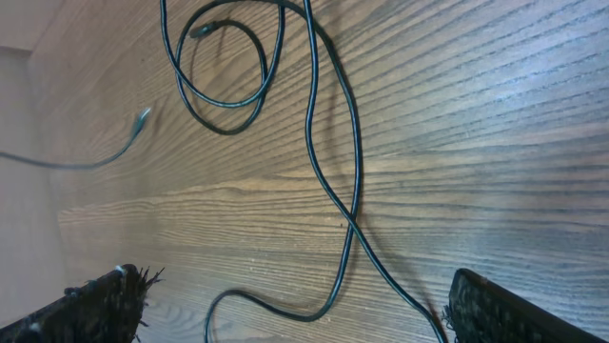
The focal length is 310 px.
Question: My fingers need to get to the dark curve at (204, 30). Left or right, up or down, forward or back, by how much each?
Answer: Left by 10.4 cm, up by 7.1 cm, forward by 28.1 cm.

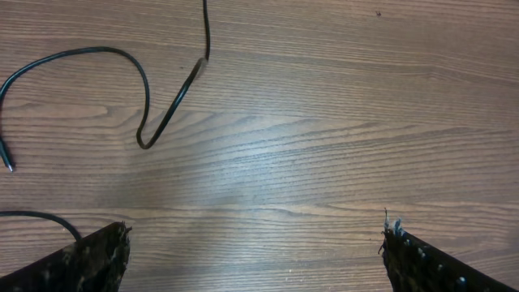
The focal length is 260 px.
Question: My fingers need to get to the dark curve at (96, 49). Left or right, up or down, forward or back, by how much each?
Answer: Left by 20.7 cm, up by 3.8 cm, forward by 27.9 cm.

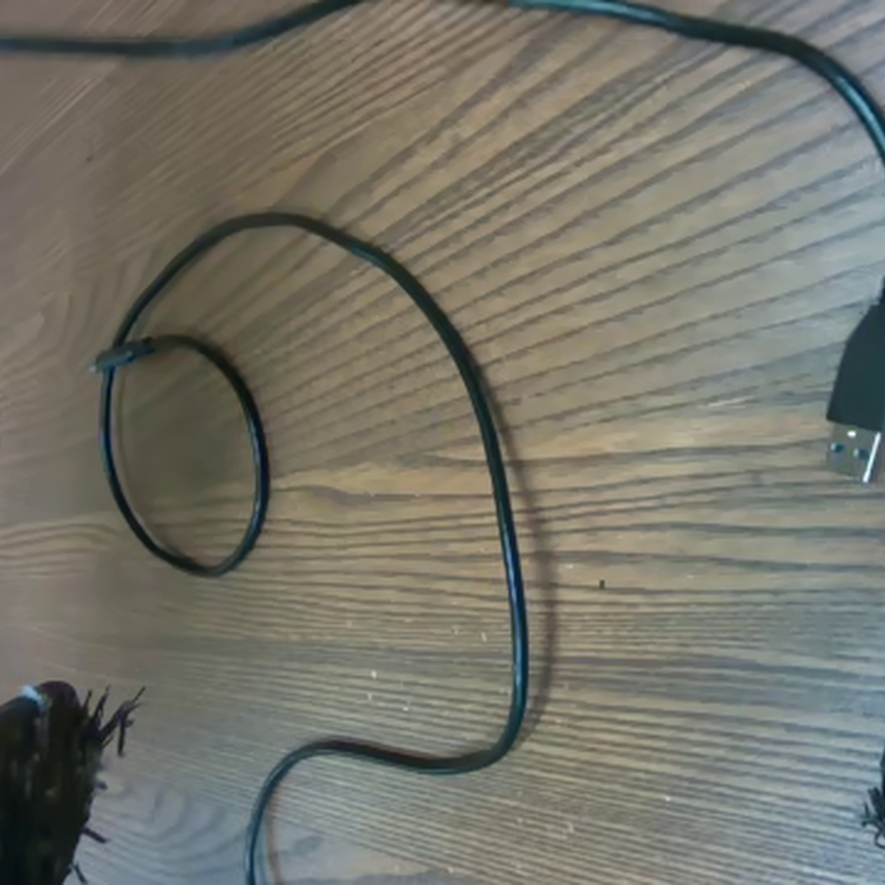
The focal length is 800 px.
Question: My fingers need to get to the USB plug at (883, 355). Left or right, up or down, forward or back, by how much each?
Answer: Right by 9.1 cm, up by 1.0 cm, forward by 11.2 cm.

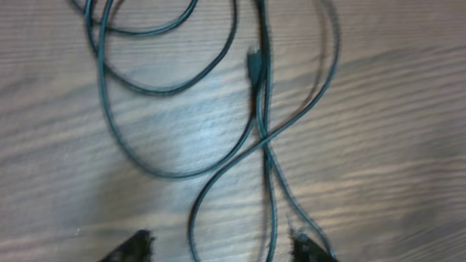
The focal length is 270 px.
Question: My fingers need to get to the dark curve at (259, 67). Left or right, up or down, forward or back, by how much each?
Answer: Right by 3.1 cm, up by 3.2 cm, forward by 18.3 cm.

